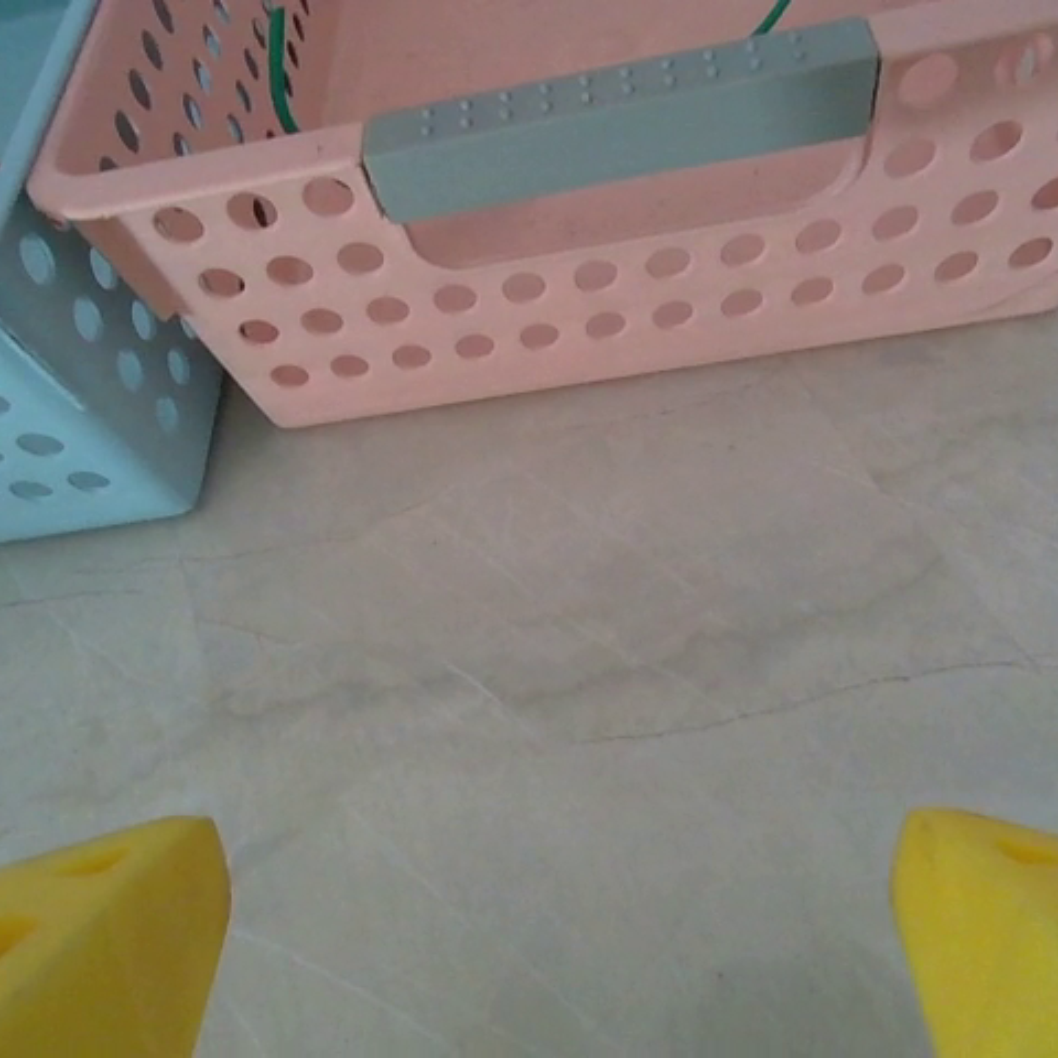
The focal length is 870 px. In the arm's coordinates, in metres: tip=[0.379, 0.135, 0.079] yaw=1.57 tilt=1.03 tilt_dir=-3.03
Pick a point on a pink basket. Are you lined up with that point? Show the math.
Pink basket: pixel (1021, 115)
Going straight down, the gripper lands at: (626, 939)
Error right in the image ≈ 0.080 m
Error up in the image ≈ 0.115 m
Image right, in the arm's axes = (cos(yaw), sin(yaw)) = (cos(1.57), sin(1.57)) = (0.001, 1.000)
Image up, in the arm's axes = (-sin(yaw), cos(yaw)) = (-1.000, 0.001)
Move = error right · image right + error up · image up = 0.080 · (0.001, 1.000) + 0.115 · (-1.000, 0.001) = (-0.115, 0.080) m
New position = tip + move = (0.379, 0.135) + (-0.115, 0.080) = (0.264, 0.215) m
Length of the move = √((-0.115)² + 0.080²) = 0.140 m
Lined up (within 0.02 m)? 0.140 ≥ 0.02, so no
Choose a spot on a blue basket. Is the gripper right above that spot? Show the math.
Blue basket: pixel (27, 406)
Going straight down, the gripper lands at: (626, 939)
Error right in the image ≈ -0.105 m
Error up in the image ≈ 0.090 m
Image right, in the arm's axes = (cos(yaw), sin(yaw)) = (cos(1.57), sin(1.57)) = (0.001, 1.000)
Image up, in the arm's axes = (-sin(yaw), cos(yaw)) = (-1.000, 0.001)
Move = error right · image right + error up · image up = -0.105 · (0.001, 1.000) + 0.090 · (-1.000, 0.001) = (-0.090, -0.105) m
New position = tip + move = (0.379, 0.135) + (-0.090, -0.105) = (0.289, 0.030) m
Length of the move = √((-0.090)² + (-0.105)²) = 0.138 m
Lined up (within 0.02 m)? 0.138 ≥ 0.02, so no
